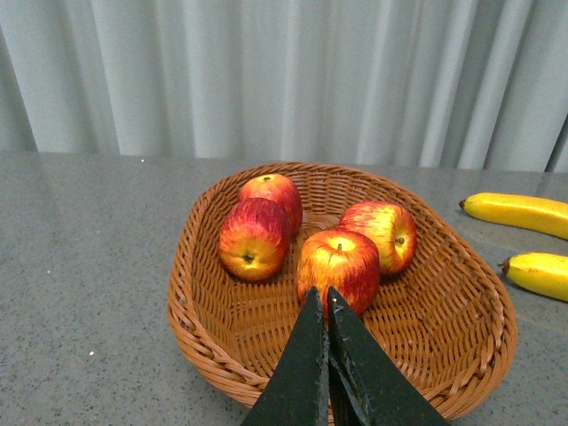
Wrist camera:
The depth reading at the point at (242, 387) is 0.172 m.
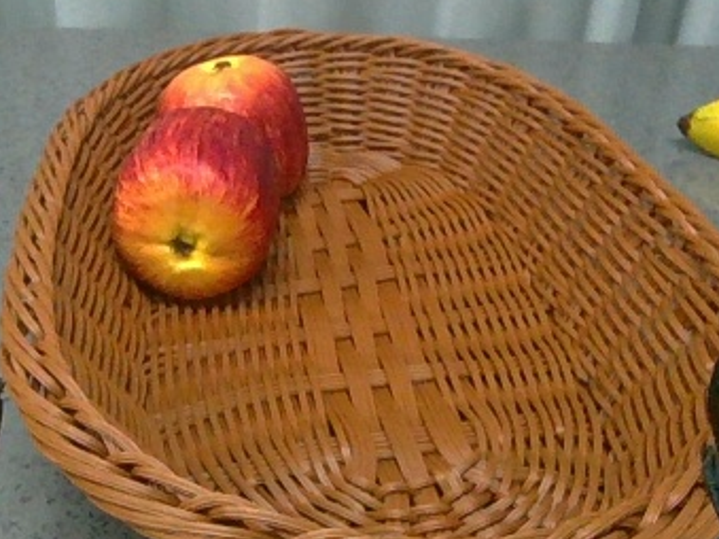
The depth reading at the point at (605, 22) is 0.679 m.
